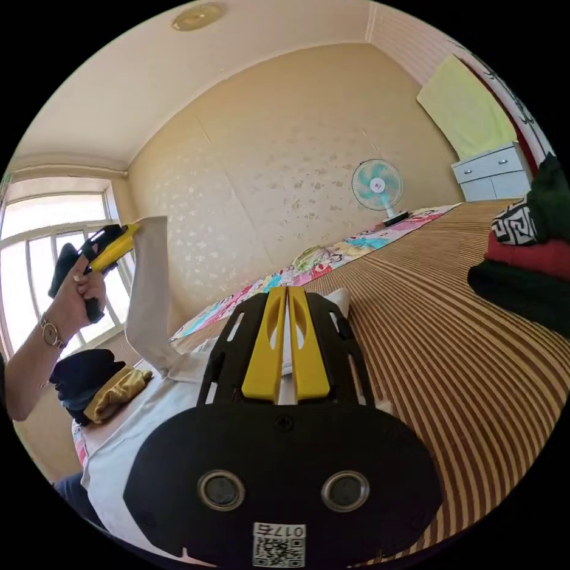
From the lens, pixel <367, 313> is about 35.8 centimetres away.
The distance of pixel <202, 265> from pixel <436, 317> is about 240.0 centimetres.
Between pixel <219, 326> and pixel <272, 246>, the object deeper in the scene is pixel <272, 246>.
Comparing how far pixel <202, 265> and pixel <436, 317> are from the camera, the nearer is pixel <436, 317>.
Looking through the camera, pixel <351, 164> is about 154.8 centimetres away.
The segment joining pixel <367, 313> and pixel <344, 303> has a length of 6.4 centimetres.
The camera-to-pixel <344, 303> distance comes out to 35.9 centimetres.
